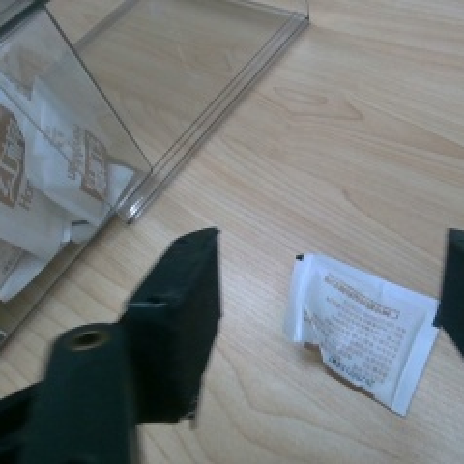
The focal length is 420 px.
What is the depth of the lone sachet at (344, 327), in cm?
17.7
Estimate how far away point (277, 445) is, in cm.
16.3
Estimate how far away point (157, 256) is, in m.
0.213
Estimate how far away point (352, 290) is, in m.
0.190
